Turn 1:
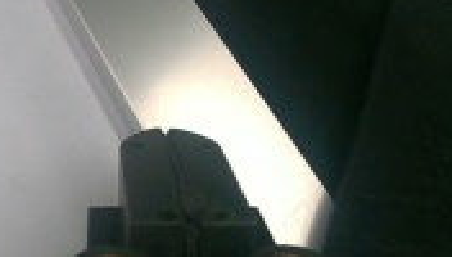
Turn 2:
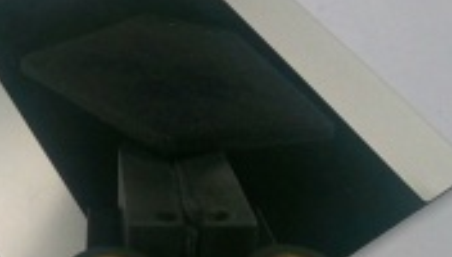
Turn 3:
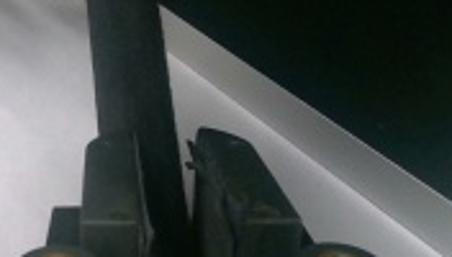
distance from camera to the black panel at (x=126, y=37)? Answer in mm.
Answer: 99
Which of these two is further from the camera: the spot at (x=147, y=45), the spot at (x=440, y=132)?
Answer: spot at (x=440, y=132)
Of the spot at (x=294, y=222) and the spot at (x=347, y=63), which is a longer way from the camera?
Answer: spot at (x=347, y=63)
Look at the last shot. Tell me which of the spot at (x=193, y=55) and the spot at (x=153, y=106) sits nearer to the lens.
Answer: spot at (x=153, y=106)
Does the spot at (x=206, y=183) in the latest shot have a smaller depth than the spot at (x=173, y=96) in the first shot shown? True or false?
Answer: True
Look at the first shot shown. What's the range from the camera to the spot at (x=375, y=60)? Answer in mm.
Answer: 140
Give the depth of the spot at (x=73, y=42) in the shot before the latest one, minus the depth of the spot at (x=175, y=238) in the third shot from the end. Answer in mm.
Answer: 135
